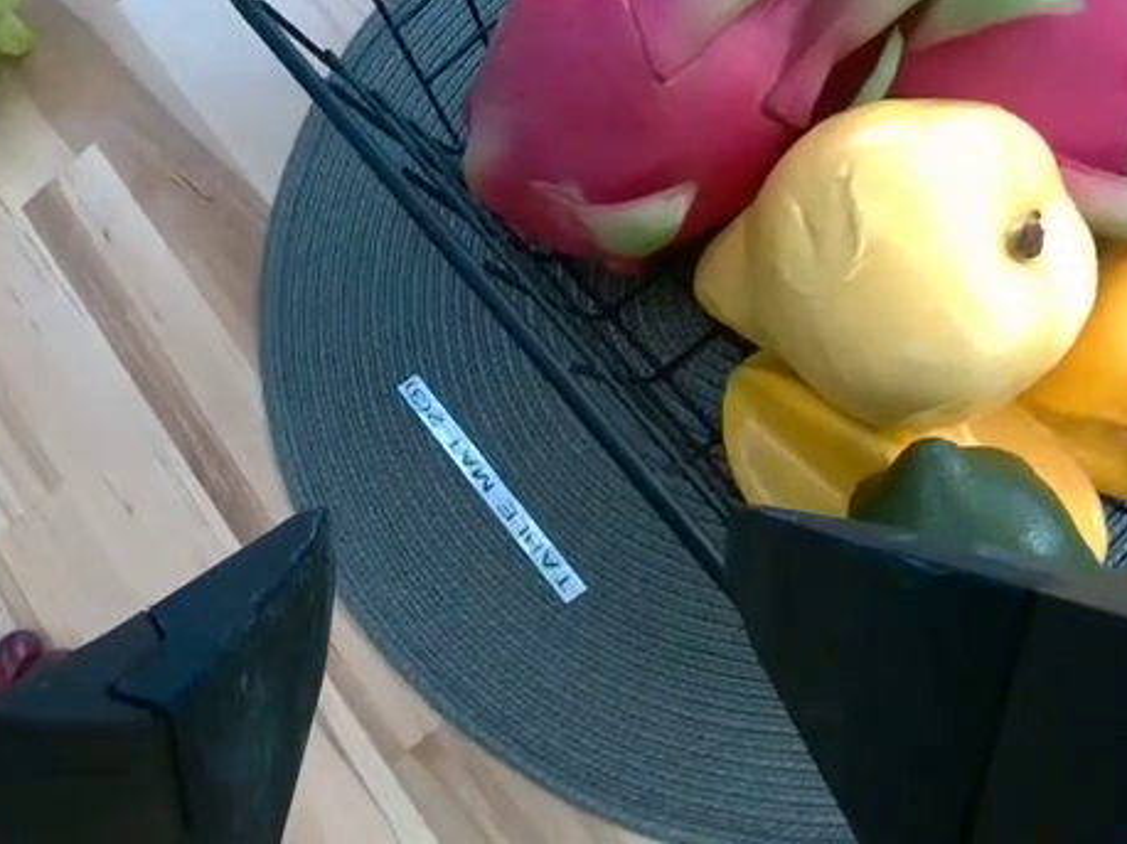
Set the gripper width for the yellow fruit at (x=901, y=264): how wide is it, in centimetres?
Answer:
7.2 centimetres
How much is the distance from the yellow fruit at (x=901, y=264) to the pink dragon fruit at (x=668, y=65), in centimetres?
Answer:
7.0 centimetres
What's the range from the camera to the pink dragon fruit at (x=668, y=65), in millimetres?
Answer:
188 millimetres
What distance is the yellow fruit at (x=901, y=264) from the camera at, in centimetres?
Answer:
16.5 centimetres
